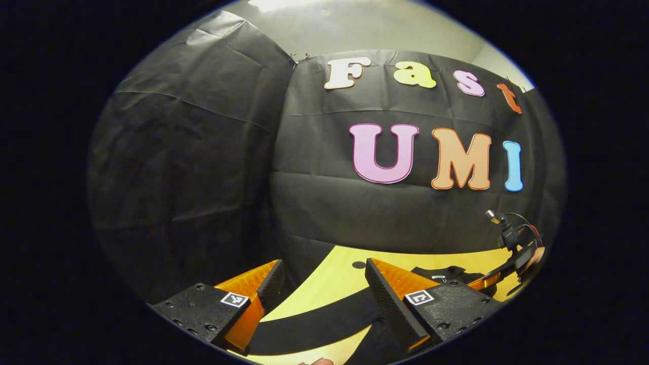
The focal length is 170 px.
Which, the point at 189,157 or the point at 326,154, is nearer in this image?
the point at 189,157

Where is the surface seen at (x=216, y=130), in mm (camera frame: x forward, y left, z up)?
(432, 376, 214)

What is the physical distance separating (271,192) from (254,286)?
0.790 m

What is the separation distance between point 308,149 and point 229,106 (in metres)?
0.450

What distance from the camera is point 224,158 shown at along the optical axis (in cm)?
49.3

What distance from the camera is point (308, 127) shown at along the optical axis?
2.608ft

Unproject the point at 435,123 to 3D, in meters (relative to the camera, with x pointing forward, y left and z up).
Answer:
(0.532, -0.488, 0.304)

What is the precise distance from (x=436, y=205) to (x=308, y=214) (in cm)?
58.9

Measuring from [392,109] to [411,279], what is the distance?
0.755m

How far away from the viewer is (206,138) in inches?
15.77

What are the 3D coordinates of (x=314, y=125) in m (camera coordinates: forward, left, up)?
(0.785, 0.054, 0.353)

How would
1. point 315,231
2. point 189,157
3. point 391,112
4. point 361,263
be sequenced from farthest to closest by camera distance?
point 315,231, point 391,112, point 361,263, point 189,157

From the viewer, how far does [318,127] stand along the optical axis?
2.545ft

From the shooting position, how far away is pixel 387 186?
636mm

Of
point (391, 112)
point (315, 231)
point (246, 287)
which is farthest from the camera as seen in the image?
point (315, 231)

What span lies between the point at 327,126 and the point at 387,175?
0.398m

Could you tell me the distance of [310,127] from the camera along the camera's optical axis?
792 mm

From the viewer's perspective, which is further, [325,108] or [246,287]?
[325,108]

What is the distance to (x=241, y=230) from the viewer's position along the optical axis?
0.592 meters

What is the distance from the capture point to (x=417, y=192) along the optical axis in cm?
58.4

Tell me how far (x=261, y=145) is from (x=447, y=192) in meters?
0.873

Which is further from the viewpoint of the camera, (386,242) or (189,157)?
(386,242)

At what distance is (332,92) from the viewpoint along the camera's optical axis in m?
0.741
